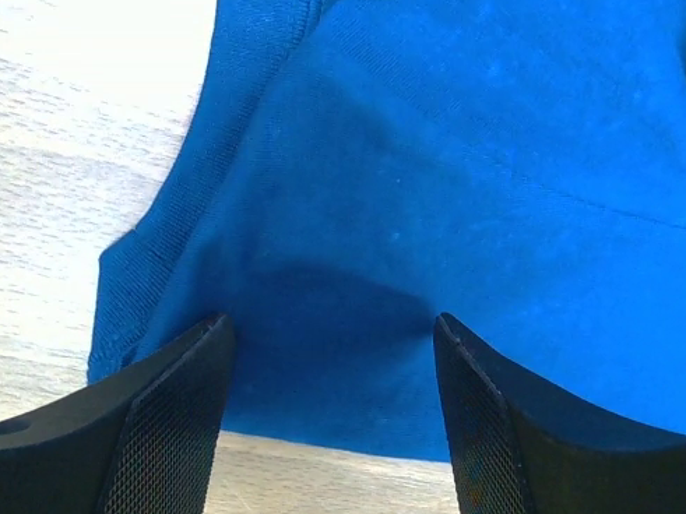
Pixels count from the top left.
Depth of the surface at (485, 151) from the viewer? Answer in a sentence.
Seen from the camera, the surface at (485, 151) lies at a depth of 5.6in.
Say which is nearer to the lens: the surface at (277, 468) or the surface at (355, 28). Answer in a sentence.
Of the surface at (277, 468) and the surface at (355, 28), nearest the camera position is the surface at (355, 28).
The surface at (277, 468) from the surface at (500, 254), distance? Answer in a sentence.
The distance separating the surface at (277, 468) and the surface at (500, 254) is roughly 3.7in.
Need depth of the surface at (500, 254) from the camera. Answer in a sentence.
The surface at (500, 254) sits 5.9in from the camera.
